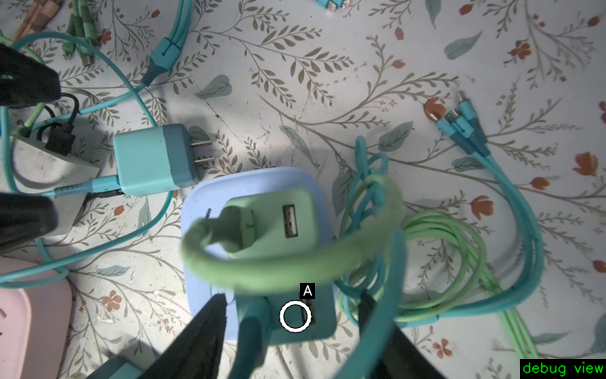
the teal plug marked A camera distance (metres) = 0.08
